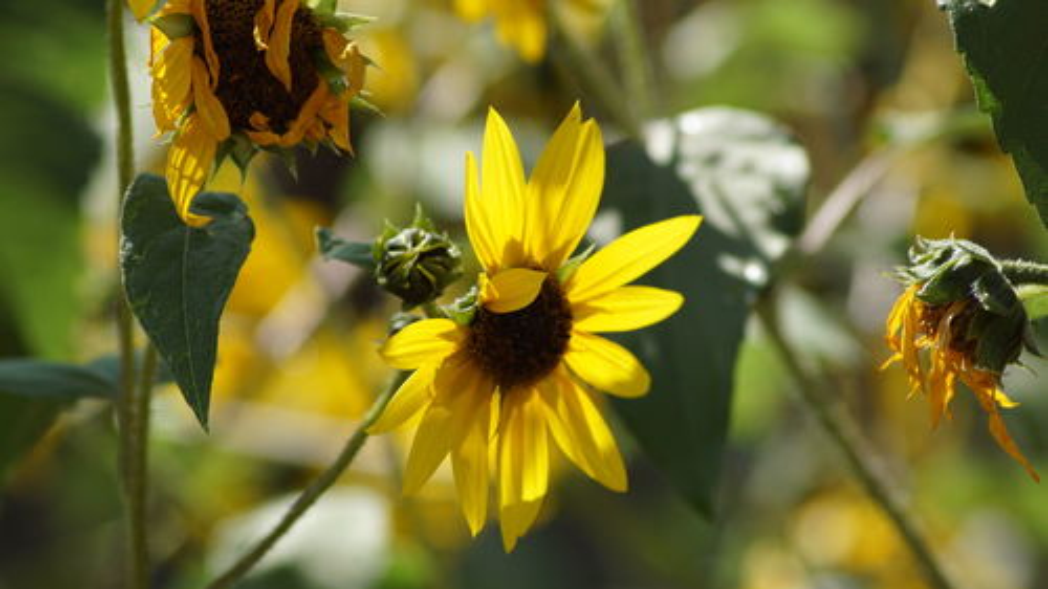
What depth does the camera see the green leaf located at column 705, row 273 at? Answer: I'd estimate 18.1 in.
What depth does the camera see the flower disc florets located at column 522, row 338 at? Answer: I'd estimate 16.5 in.
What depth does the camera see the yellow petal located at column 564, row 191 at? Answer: I'd estimate 16.1 in.
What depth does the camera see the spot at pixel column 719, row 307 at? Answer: I'd estimate 18.0 in.
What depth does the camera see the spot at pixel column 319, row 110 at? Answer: I'd estimate 16.0 in.
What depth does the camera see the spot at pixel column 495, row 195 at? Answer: I'd estimate 16.0 in.
